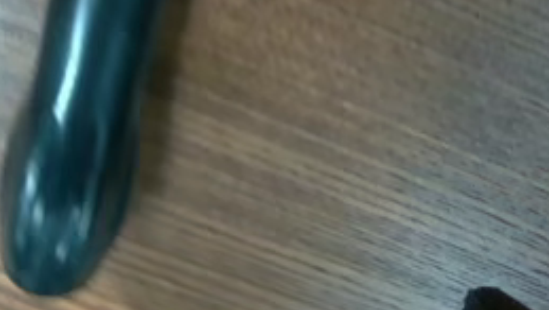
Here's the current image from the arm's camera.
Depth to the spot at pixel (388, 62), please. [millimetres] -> 122 millimetres from the camera.
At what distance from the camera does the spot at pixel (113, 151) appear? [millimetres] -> Approximately 112 millimetres.
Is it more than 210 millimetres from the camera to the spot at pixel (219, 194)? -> no
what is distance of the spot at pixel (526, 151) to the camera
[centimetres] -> About 13.3 centimetres.
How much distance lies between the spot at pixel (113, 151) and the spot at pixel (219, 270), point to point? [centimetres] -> Approximately 4.6 centimetres.
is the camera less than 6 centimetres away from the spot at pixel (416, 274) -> no
